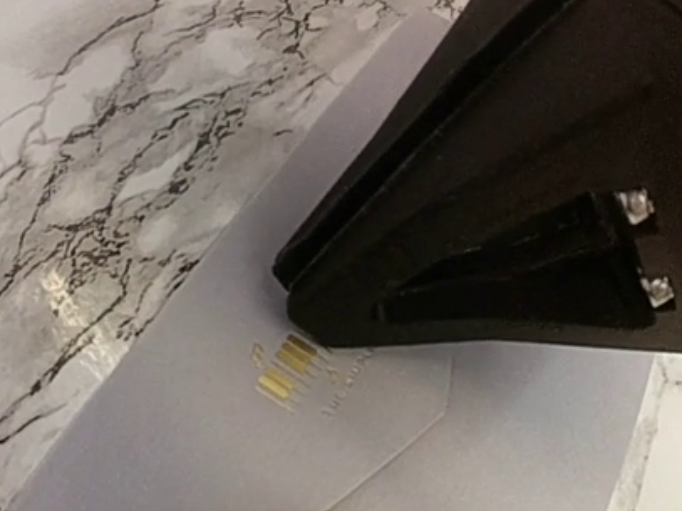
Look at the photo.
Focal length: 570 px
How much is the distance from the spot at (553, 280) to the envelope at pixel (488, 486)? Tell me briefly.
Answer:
About 4.9 cm, straight-line.
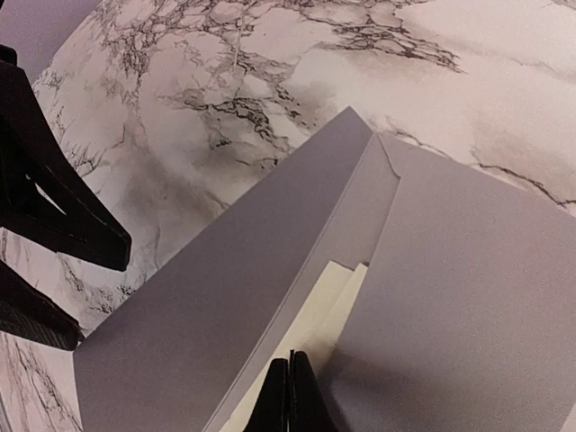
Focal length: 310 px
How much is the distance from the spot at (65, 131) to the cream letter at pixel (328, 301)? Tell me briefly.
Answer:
About 26.7 cm, straight-line.
